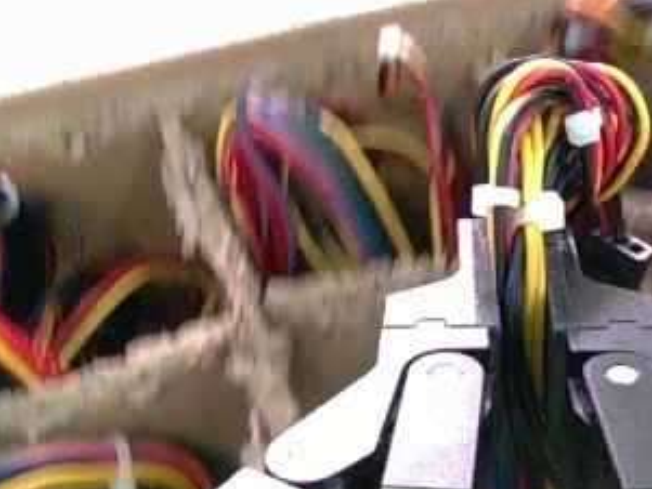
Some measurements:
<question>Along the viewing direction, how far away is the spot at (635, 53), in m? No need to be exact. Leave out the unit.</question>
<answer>0.27</answer>
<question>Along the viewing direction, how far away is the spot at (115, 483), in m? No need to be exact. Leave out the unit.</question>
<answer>0.22</answer>
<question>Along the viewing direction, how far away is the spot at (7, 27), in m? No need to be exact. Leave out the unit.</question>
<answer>0.73</answer>
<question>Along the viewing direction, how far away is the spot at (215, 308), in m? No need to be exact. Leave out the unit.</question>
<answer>0.24</answer>
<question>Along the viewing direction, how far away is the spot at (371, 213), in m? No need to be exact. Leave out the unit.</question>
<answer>0.25</answer>
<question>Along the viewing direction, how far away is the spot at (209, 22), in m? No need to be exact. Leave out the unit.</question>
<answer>0.71</answer>
